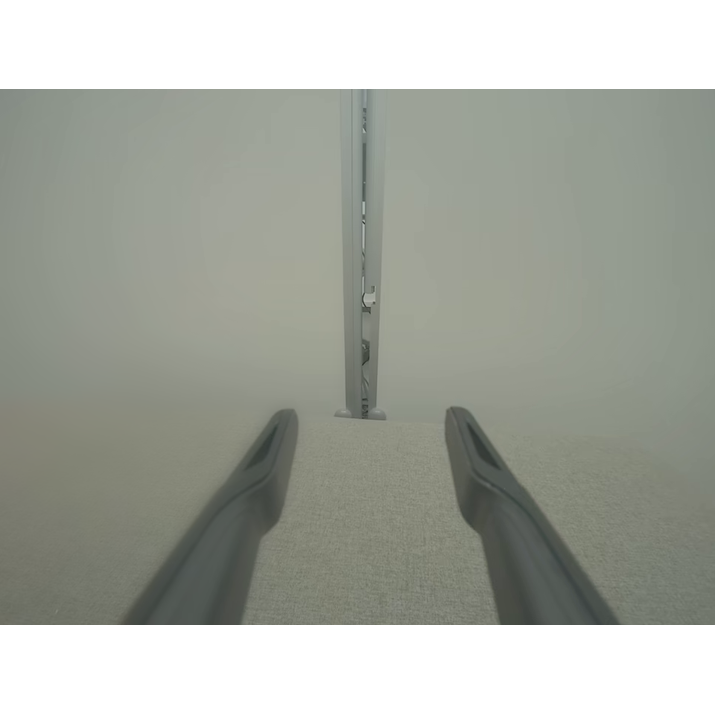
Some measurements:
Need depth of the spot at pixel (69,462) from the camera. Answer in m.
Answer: Somewhere near 0.371 m.
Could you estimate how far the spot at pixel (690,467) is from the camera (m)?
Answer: 0.733 m.
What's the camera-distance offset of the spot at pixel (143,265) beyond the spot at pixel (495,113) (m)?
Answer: By about 0.148 m.
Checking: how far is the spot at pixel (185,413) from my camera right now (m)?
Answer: Its depth is about 0.511 m.
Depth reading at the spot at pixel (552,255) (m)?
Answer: The camera is 0.661 m from the spot at pixel (552,255).
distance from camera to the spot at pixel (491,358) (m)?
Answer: About 0.733 m.
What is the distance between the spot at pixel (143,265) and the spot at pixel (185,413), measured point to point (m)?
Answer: Just about 0.409 m.
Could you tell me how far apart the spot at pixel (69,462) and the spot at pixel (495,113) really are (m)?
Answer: Somewhere around 0.762 m.
